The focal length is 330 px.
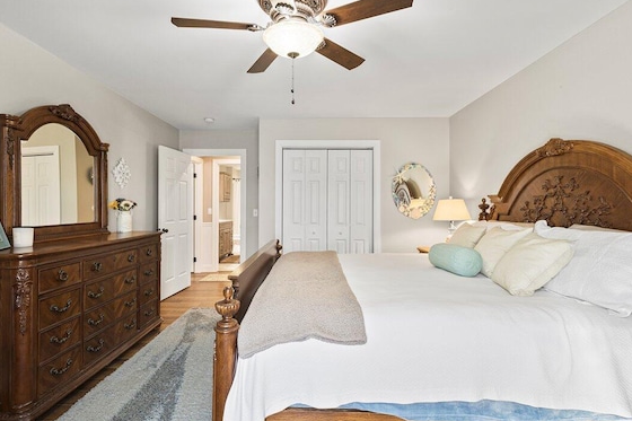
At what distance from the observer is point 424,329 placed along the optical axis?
1354 mm

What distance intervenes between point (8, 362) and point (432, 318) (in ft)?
7.33

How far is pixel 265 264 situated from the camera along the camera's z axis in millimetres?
2513

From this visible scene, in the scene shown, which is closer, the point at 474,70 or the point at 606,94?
the point at 606,94

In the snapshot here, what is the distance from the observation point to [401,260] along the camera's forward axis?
283 centimetres

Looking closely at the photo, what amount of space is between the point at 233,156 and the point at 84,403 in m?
3.91

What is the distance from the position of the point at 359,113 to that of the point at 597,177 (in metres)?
2.67

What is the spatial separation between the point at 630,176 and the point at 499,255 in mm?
791

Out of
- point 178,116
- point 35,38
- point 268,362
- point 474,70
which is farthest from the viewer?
point 178,116

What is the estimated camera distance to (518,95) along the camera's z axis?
10.0 ft

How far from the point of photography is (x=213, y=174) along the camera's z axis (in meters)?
6.51

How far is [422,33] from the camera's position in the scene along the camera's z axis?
2.34 metres

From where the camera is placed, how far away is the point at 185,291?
468cm

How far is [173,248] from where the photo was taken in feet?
14.8

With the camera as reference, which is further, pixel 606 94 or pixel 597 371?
pixel 606 94

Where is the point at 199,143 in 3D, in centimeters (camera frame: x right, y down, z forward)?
(-187, -106, 517)

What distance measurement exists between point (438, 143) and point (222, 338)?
13.4 ft

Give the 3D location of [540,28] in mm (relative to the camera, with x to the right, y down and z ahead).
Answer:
(1517, -1235, 2321)

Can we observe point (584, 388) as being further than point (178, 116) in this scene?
No

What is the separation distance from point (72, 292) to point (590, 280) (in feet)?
9.65

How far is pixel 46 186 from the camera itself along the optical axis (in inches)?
96.3

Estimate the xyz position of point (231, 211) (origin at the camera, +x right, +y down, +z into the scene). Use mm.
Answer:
(-2331, 31, 8963)

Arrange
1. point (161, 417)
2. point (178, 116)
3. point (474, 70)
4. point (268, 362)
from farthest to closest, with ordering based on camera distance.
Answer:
point (178, 116) > point (474, 70) > point (161, 417) > point (268, 362)
